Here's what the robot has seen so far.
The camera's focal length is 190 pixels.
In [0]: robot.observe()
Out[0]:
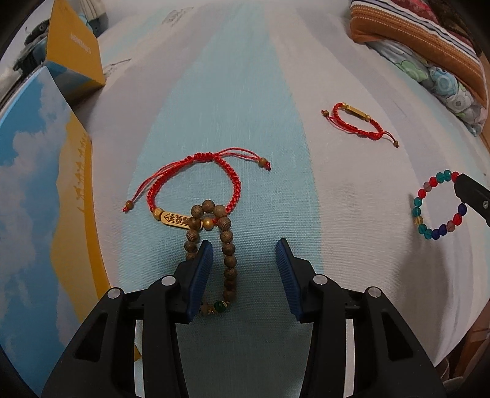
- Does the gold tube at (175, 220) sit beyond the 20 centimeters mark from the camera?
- no
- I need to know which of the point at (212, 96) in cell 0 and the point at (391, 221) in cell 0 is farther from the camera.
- Between the point at (212, 96) in cell 0 and the point at (391, 221) in cell 0, the more distant from the lens is the point at (212, 96) in cell 0.
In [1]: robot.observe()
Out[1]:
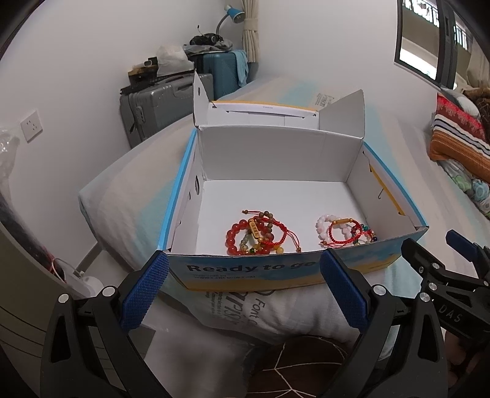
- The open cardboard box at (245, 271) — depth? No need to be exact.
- The open cardboard box at (245, 271) appears at a camera distance of 18 centimeters.
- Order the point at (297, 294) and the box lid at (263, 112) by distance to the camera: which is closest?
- Depth-wise, of the point at (297, 294) and the box lid at (263, 112), the nearer is the point at (297, 294).
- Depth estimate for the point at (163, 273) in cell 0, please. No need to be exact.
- The point at (163, 273) in cell 0 has a depth from the camera of 11 centimeters.
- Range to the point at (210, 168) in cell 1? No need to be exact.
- The point at (210, 168) in cell 1 is at a depth of 36 centimeters.
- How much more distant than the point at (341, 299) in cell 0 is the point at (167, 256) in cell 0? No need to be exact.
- Relative to the camera, the point at (167, 256) in cell 0 is deeper than the point at (341, 299) in cell 0 by 5 centimeters.
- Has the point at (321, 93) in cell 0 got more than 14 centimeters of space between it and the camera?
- yes
